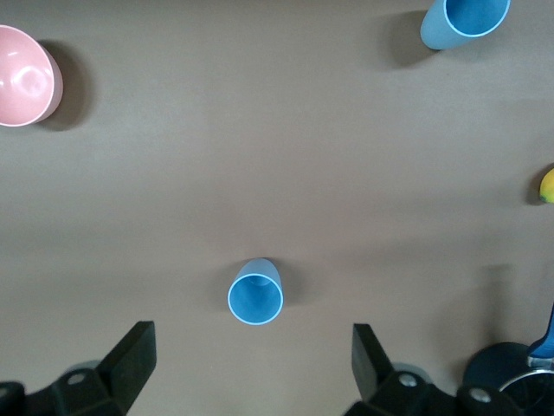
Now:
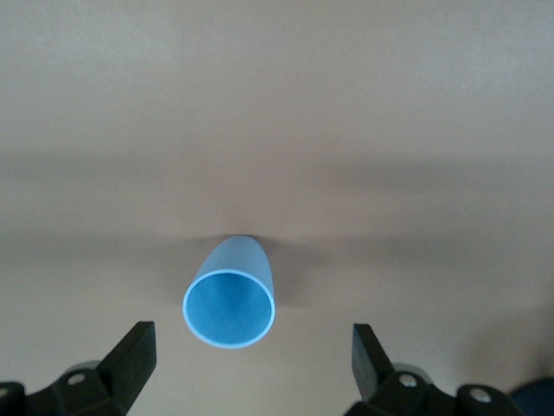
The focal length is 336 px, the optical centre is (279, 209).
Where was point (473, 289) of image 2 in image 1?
[423, 281]
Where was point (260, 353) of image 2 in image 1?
[281, 343]
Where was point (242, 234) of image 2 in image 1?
[260, 257]
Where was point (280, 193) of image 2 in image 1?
[282, 228]
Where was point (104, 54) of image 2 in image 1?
[170, 156]
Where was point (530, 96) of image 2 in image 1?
[428, 152]
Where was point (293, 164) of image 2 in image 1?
[287, 209]
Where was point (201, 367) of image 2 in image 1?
[239, 358]
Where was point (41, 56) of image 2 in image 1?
[134, 162]
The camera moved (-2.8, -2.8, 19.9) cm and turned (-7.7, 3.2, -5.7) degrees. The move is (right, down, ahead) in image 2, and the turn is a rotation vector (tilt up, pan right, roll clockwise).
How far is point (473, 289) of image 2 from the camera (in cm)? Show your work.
In image 1: (423, 281)
Lens distortion: small
Without the rotation = (423, 281) rotated by (7.7, -3.2, 5.7) degrees = (393, 246)
Parallax in x = 393 − 473 = -80 px
Pixels from centre = 393 − 279 = 114 px
Depth = (focal length × move right − pixels from centre × move ahead) ÷ parallax = (336 × (-2.8) − 114 × 19.9) ÷ (-80) = (-940.8 − 2268.6) ÷ (-80) = -3209.4 ÷ (-80) = 40.1 cm
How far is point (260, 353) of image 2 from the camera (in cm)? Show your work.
In image 1: (281, 343)
Lens distortion: small
Without the rotation = (281, 343) rotated by (7.7, -3.2, 5.7) degrees = (252, 292)
Parallax in y = 292 − 353 = -61 px
Pixels from centre = 292 − 209 = 83 px
Depth = (focal length × move down − pixels from centre × move ahead) ÷ parallax = (336 × (-2.8) − 83 × 19.9) ÷ (-61) = (-940.8 − 1651.7) ÷ (-61) = -2592.5 ÷ (-61) = 42.5 cm
